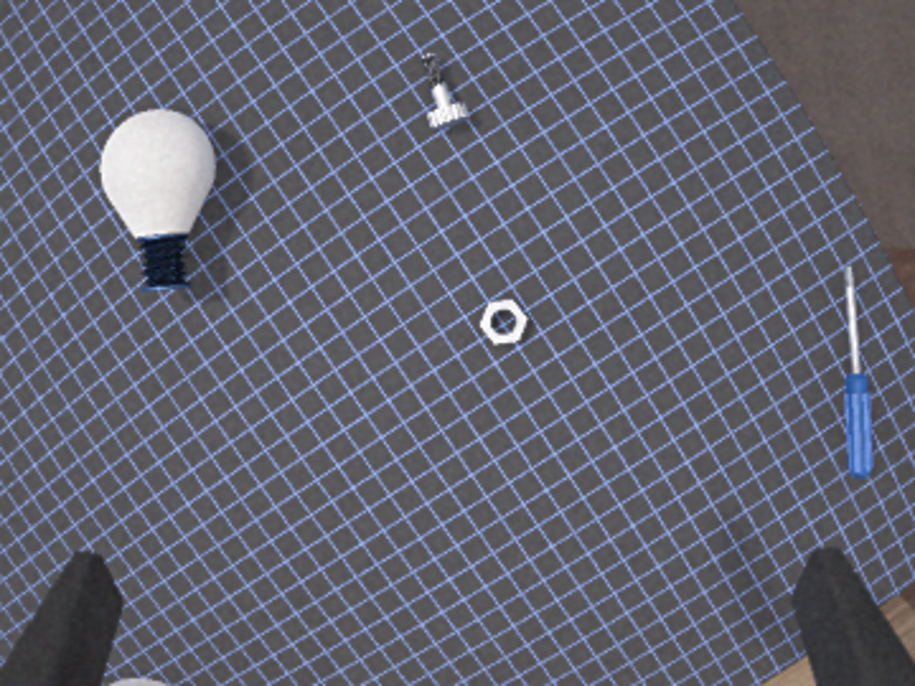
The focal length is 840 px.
Prompt: Does the direction the gripper faces take it within 24 mm of the bolt?
(A) No (B) Yes
Response: A

Prompt: How far do the fingertips need to slide left or right to match up with the bulb?
(A) left 131 mm (B) right 131 mm
Response: A

Prompt: Is the screwdriver less than 700 mm away from the gripper tips or not?
(A) Yes (B) No
Response: A

Prompt: Which way, and how far, should the hand shift sideways to be centered on the nut?
(A) right 22 mm (B) left 22 mm
Response: A

Prompt: teleop check: sideways distance from claw to the spot at pixel 207,67?
(A) left 124 mm (B) right 124 mm
Response: A

Prompt: What is the forward (approach-axis) distance from the jaw tips to the bulb?
(A) 385 mm (B) 262 mm (C) 178 mm
Response: B

